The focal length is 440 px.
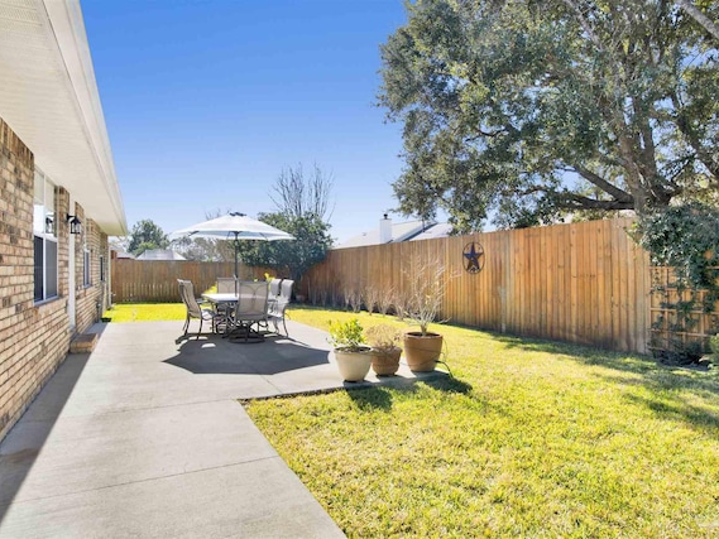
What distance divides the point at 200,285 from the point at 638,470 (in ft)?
56.4

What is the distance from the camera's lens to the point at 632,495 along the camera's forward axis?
2.57 meters

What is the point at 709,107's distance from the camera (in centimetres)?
835

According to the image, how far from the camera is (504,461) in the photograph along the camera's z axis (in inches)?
117

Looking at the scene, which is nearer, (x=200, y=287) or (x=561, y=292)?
(x=561, y=292)

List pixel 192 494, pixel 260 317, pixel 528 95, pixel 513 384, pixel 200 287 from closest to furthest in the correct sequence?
pixel 192 494 → pixel 513 384 → pixel 260 317 → pixel 528 95 → pixel 200 287

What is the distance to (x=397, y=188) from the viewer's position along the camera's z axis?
40.9 ft

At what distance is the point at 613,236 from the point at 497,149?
3294mm

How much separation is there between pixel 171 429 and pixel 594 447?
3193 millimetres

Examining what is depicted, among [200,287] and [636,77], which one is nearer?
[636,77]

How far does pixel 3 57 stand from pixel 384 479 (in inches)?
130

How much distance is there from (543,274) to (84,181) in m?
7.72

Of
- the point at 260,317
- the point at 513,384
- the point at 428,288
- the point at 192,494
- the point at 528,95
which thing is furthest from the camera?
the point at 428,288

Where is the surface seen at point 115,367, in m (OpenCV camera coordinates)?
(-3.09, 1.25, 5.46)

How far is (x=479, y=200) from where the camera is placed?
35.7 ft

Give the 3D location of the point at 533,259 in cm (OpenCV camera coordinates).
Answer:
(334, -19, 848)

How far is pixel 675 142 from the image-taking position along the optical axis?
971 centimetres

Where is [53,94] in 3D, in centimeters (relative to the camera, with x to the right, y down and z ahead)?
(-208, -119, 292)

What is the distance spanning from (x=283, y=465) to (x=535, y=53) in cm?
855

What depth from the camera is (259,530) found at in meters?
2.13

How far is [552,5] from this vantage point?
938cm

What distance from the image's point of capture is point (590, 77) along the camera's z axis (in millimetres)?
8085

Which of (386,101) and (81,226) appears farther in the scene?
(386,101)
